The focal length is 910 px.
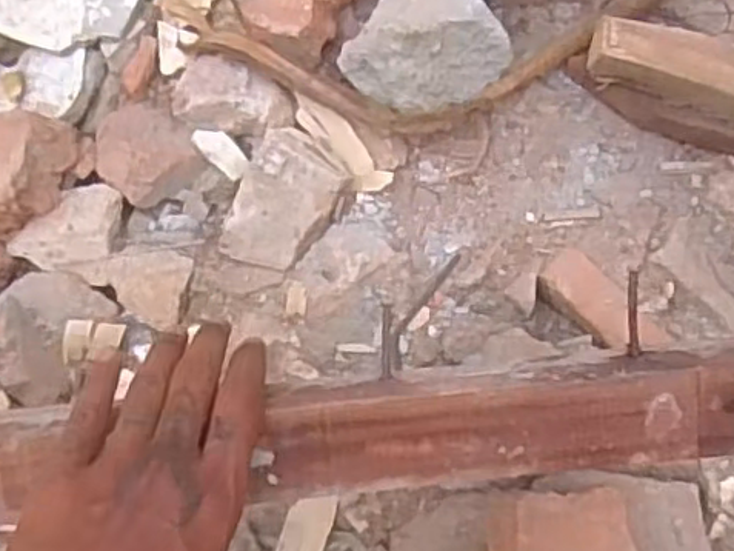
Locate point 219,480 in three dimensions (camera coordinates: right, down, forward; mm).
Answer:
(-60, 84, 387)

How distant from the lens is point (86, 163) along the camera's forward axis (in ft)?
2.215

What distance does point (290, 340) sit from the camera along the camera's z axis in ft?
2.080

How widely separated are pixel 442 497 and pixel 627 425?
21.0cm

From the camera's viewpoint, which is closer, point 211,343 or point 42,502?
point 42,502

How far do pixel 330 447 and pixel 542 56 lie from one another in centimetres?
35.0

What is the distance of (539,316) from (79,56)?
39.0cm

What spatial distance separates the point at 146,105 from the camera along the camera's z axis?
67.3 centimetres

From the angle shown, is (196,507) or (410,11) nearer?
(196,507)

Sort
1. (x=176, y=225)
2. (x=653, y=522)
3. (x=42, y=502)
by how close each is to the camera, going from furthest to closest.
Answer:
(x=176, y=225)
(x=653, y=522)
(x=42, y=502)

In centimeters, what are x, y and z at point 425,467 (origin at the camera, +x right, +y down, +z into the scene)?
(2.8, 8.8, 42.9)

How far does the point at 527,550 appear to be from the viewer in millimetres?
536

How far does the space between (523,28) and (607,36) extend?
0.087m

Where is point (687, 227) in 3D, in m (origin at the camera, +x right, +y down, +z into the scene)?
(0.233, -0.035, 0.646)

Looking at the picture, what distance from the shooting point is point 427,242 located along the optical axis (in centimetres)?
63.3

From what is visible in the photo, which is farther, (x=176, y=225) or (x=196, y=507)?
(x=176, y=225)

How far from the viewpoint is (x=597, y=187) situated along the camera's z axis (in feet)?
2.124

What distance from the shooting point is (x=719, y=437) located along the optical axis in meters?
0.421

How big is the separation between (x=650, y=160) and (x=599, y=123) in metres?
0.047

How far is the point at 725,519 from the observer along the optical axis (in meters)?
0.610

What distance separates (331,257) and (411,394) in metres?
0.221

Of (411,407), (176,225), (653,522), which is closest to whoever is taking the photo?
(411,407)

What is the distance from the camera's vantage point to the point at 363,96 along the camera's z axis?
62.0 centimetres
